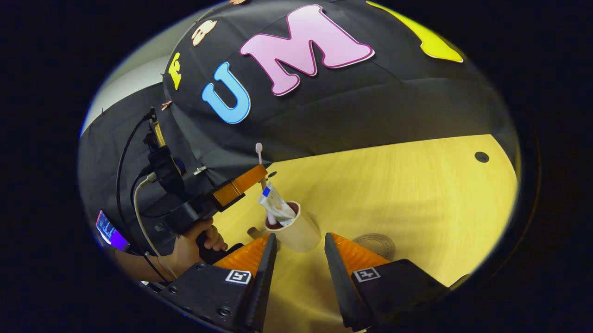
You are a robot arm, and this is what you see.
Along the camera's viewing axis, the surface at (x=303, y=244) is 23.6 cm out.
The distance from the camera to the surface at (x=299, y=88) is 40.4 cm.
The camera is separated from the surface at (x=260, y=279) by 7.0 cm.
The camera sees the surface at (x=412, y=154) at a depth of 32.4 cm.
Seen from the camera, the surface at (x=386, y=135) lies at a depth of 40.6 cm.
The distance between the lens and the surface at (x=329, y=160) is 57.0 cm.
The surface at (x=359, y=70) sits 28.2 cm from the camera.
